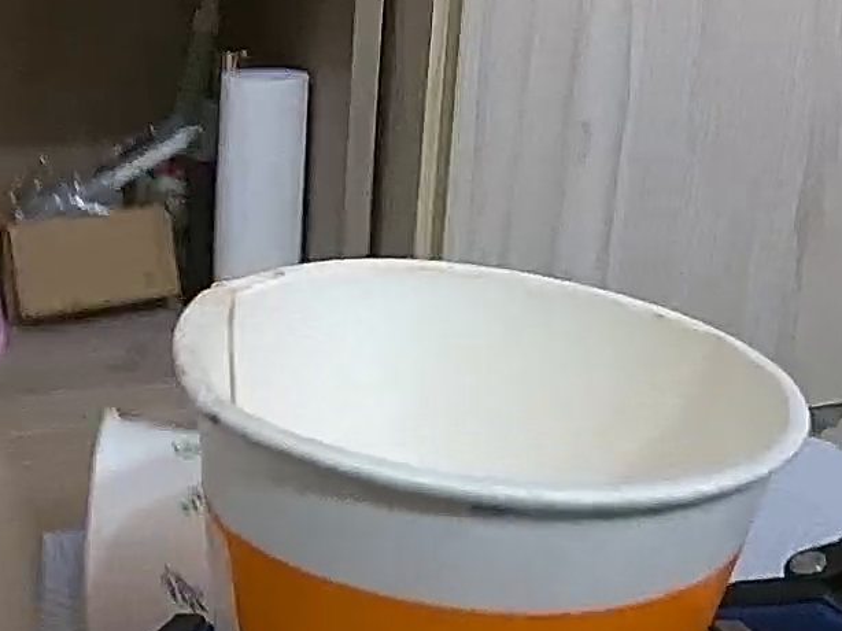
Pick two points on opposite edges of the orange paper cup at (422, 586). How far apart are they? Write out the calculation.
True size ≈ 6.2 cm
Edges: (210, 592), (726, 579)
Size in pixels = √((726 − 210)² + (592 − 579)²) = 516 px
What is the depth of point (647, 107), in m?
0.606
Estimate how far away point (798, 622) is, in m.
0.171
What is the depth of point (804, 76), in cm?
64.4
